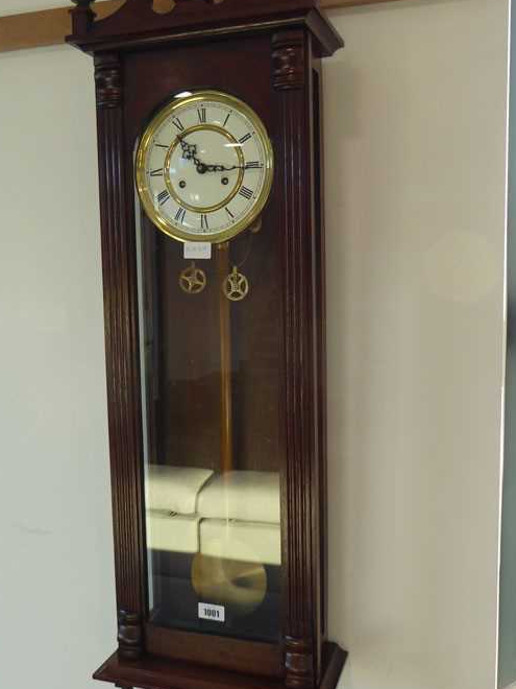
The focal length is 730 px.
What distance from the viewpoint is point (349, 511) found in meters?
1.17

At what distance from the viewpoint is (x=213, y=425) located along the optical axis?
1116 millimetres

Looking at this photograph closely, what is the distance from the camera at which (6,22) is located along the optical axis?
1241mm

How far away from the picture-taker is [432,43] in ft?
3.56

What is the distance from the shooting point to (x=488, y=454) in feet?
3.65

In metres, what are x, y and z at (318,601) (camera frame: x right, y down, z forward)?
(0.09, 0.37, 1.06)

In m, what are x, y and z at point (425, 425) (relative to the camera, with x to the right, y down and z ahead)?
(0.25, 0.12, 1.14)

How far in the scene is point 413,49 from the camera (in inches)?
43.0

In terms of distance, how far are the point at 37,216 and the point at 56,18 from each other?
33cm

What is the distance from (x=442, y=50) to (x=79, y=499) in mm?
942

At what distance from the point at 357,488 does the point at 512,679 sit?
1.31 feet

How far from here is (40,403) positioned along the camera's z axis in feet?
4.29

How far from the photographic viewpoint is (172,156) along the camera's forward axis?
105cm

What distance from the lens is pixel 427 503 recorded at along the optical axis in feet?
3.75

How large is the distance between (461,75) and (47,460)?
93 cm

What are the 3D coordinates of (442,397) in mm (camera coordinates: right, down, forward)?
(276, 79, 1126)

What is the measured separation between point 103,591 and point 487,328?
0.80 meters

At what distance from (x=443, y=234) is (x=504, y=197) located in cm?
10
